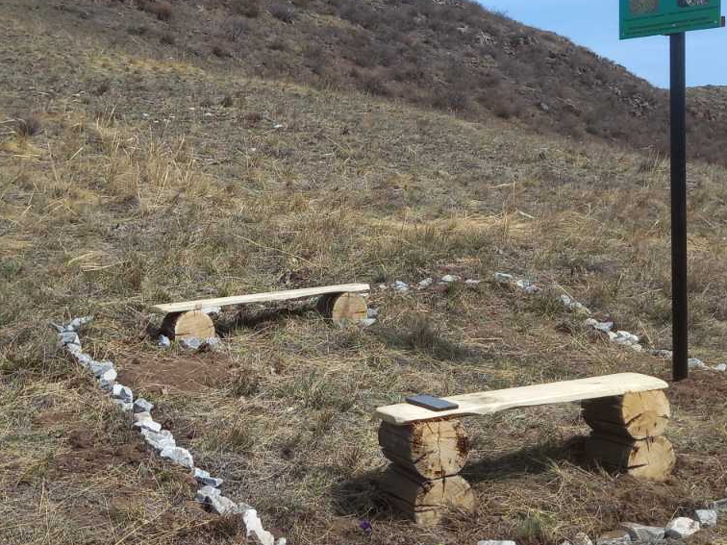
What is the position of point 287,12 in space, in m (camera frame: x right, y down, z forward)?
(-1.97, -6.71, 24.44)

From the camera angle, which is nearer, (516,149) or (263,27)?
(516,149)

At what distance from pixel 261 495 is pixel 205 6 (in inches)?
800

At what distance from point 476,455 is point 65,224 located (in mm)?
5069

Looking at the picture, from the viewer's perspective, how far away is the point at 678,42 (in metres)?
6.28

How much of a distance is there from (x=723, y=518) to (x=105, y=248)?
5457 mm

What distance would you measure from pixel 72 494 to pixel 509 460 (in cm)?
219

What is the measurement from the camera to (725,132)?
2940 centimetres

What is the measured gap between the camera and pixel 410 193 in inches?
456

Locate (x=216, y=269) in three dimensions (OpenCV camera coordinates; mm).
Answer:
(-1230, -30, 8103)

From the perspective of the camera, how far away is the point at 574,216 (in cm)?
1123

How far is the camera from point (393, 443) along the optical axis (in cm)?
439

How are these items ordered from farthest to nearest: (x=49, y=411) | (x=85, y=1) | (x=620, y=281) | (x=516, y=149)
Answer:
(x=85, y=1) > (x=516, y=149) > (x=620, y=281) > (x=49, y=411)

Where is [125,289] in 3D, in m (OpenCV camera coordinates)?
(-1.81, 0.13, 7.32)

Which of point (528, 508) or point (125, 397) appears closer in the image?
point (528, 508)

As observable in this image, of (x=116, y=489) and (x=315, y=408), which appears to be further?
(x=315, y=408)

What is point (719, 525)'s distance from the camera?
4510 millimetres

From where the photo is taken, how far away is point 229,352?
21.8ft

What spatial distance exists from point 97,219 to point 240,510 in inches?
213

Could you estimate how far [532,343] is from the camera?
7.18 m

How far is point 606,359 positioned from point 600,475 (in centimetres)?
200

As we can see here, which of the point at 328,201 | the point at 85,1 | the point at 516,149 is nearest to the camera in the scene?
the point at 328,201

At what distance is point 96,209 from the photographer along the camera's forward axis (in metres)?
9.39
